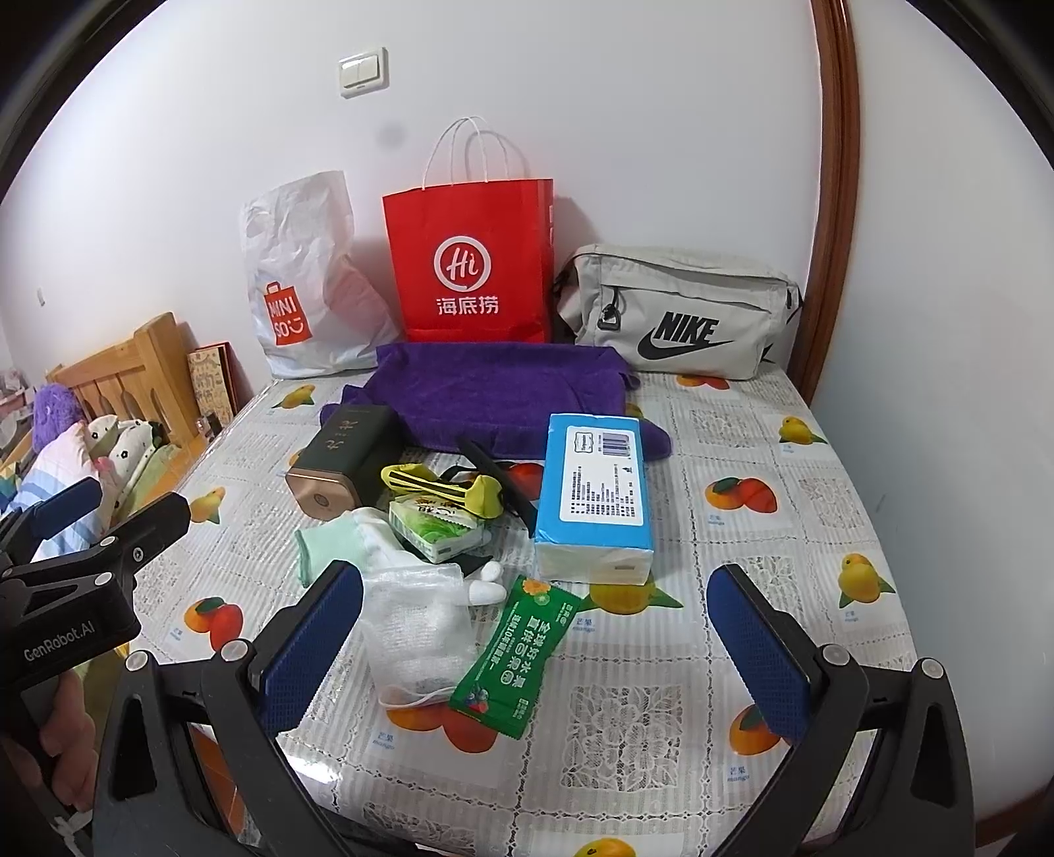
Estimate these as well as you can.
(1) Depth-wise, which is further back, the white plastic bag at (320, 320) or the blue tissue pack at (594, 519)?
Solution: The white plastic bag sits farther back.
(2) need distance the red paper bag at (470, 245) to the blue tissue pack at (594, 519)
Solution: I'd say 16.4 in.
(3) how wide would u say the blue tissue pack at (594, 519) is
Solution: Just about 3.4 in.
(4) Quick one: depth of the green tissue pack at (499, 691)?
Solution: Roughly 9.5 in.
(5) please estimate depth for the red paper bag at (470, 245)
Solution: Somewhere near 20.0 in.
